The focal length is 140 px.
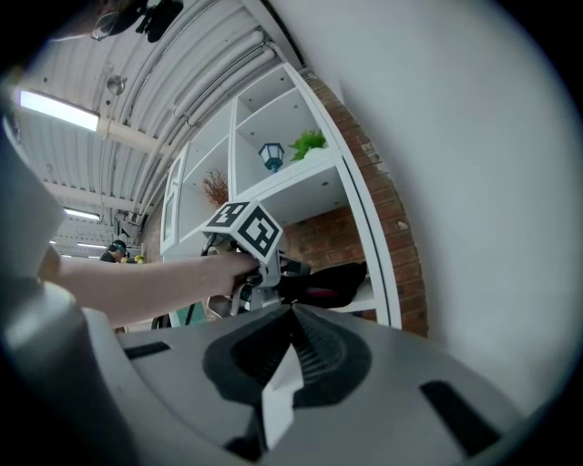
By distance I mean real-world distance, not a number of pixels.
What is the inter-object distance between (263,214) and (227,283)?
0.344 feet

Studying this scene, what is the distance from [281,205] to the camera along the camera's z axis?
13.45 inches

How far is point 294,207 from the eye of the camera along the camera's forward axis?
1.223 feet

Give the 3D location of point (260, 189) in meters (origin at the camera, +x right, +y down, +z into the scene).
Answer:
(-0.072, -0.099, 0.301)

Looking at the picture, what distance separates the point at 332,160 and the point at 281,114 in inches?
13.22

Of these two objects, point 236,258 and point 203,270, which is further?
point 236,258

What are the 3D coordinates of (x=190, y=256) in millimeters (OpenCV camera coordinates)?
(-666, 151, 774)

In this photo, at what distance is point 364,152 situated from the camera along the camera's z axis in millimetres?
500

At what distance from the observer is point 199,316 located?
0.65 metres

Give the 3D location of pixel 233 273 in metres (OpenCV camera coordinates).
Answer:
(-0.078, 0.053, 0.169)

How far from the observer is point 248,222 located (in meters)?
0.16

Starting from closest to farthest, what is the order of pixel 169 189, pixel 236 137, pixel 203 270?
pixel 203 270, pixel 236 137, pixel 169 189

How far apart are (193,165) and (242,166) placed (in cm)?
52.5

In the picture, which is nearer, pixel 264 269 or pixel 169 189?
pixel 264 269

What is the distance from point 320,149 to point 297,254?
0.41 meters

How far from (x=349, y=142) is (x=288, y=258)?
2.004 ft

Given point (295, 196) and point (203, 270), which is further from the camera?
point (295, 196)

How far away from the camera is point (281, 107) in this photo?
36.2cm

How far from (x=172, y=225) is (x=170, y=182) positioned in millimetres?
416

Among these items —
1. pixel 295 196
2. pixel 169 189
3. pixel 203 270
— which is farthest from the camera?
pixel 169 189

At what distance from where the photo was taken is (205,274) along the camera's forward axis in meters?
0.14

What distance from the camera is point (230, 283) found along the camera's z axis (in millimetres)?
171

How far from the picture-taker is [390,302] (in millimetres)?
161
